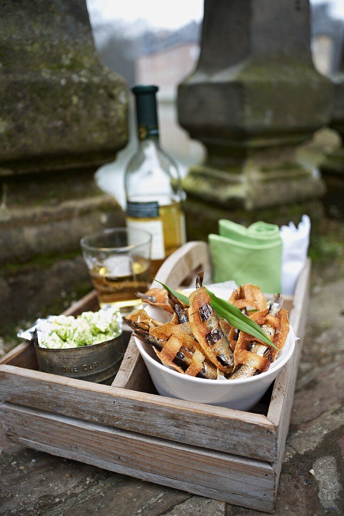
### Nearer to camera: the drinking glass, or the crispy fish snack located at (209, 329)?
The crispy fish snack.

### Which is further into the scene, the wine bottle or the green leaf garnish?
The wine bottle.

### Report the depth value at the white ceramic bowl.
53.5 cm.

